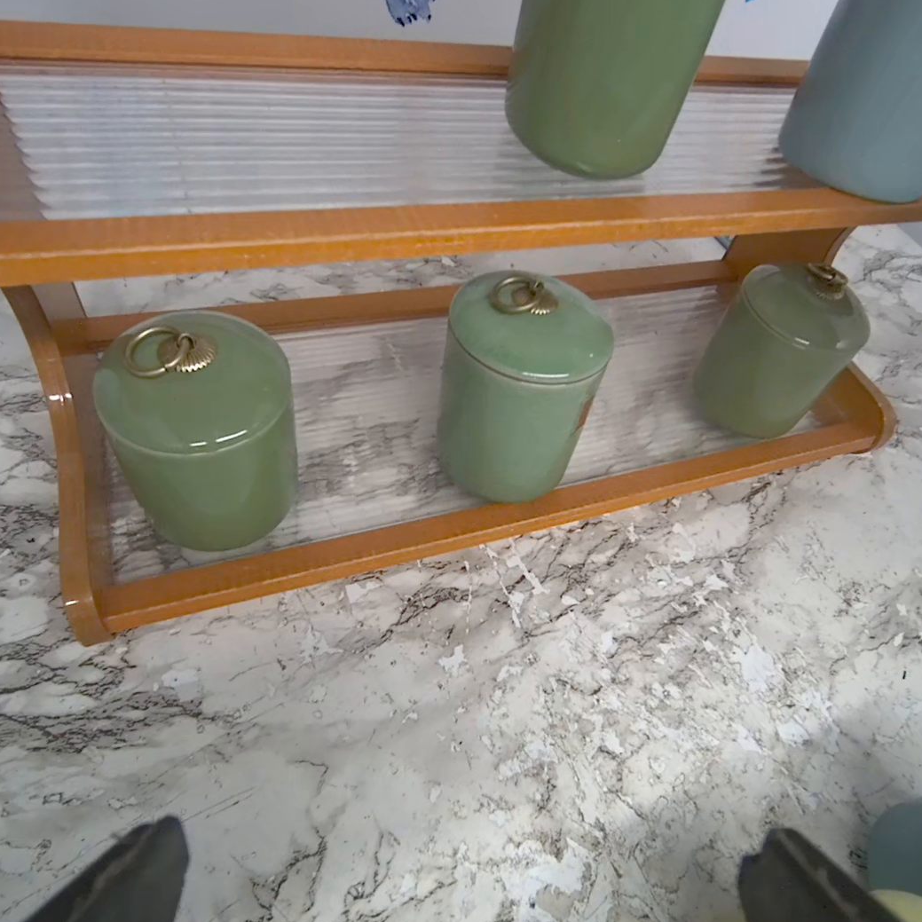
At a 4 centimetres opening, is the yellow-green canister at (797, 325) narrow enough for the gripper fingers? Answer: no
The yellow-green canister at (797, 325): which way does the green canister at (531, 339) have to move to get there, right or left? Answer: right
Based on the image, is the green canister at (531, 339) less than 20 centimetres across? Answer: yes
